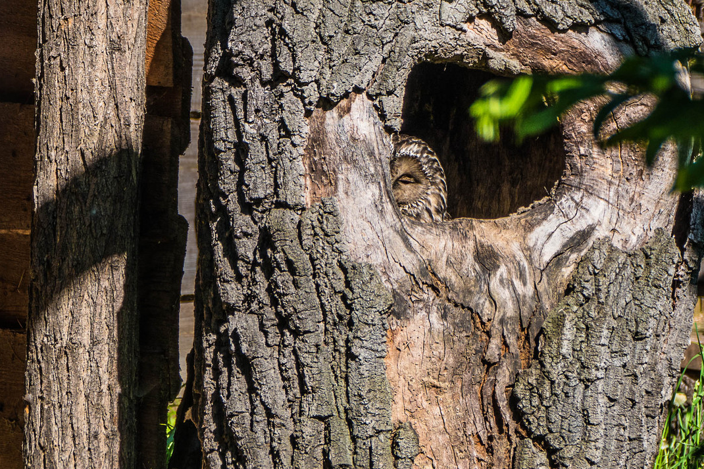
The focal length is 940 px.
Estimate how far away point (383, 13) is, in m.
0.977
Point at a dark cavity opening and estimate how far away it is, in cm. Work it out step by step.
Location: (474, 156)
Edge pixels: (410, 77), (533, 201)
Size in the image = √((533 - 410)² + (201 - 77)²) = 175 px
Real size ≈ 26.0 cm
Distance from the camera = focal length × real size / size in the image = 940 × 26.0 / 175 = 139.7 cm
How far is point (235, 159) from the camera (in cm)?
98.0
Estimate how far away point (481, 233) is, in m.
1.023
